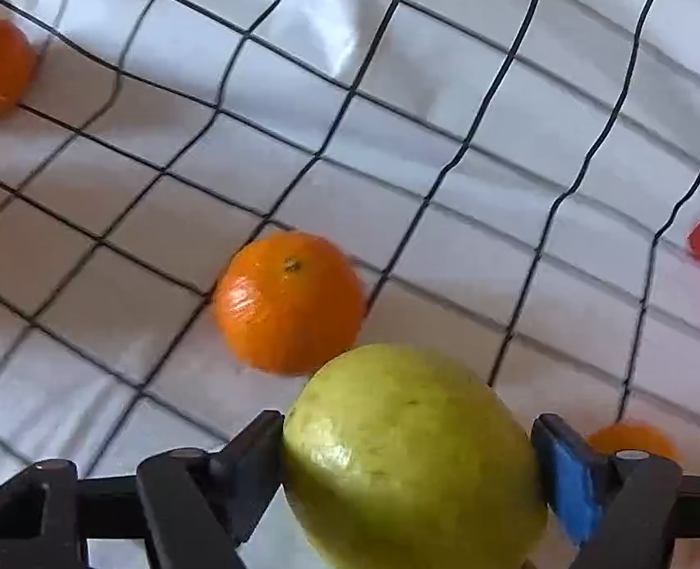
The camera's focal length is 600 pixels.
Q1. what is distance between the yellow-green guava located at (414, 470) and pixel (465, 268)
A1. ~122 millimeters

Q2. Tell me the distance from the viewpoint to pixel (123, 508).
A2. It's roughly 84 millimeters from the lens.

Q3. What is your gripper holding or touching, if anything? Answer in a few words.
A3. A yellow-green fruit

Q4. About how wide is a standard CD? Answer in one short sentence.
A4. A standard CD is about 12 centimetres across.

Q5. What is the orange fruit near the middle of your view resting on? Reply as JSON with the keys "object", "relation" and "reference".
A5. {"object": "orange fruit", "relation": "on", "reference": "white sheet with black grid lines"}

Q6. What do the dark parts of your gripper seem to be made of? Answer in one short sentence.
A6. They seem to be made of black plastic.

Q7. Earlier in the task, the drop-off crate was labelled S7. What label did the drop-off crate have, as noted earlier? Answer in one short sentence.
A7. The drop-off crate was labelled S7.

